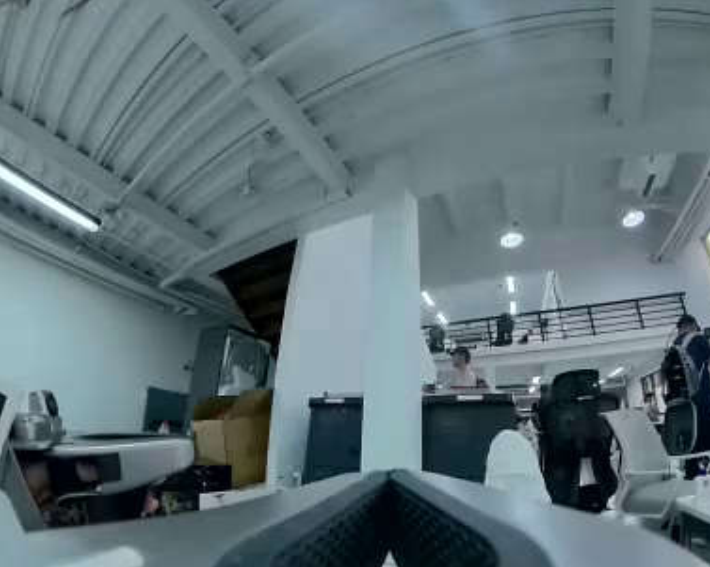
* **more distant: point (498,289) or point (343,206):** point (498,289)
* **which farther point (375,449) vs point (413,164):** point (413,164)
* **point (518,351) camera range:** 6.1 m
